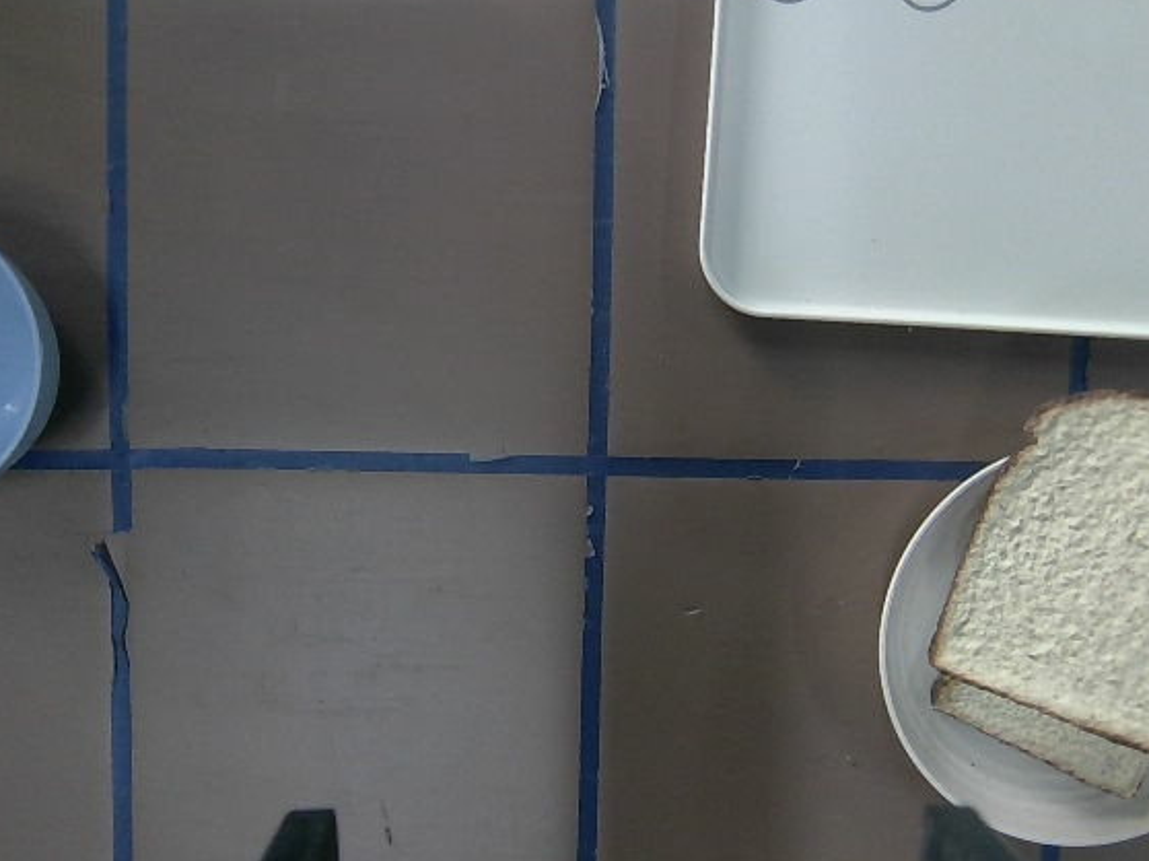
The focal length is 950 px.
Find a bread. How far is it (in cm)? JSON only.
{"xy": [1069, 618], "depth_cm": 43.8}
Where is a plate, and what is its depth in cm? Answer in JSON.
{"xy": [1028, 800], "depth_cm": 47.8}
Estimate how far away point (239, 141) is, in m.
0.473
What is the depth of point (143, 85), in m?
0.472
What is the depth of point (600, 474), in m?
0.483
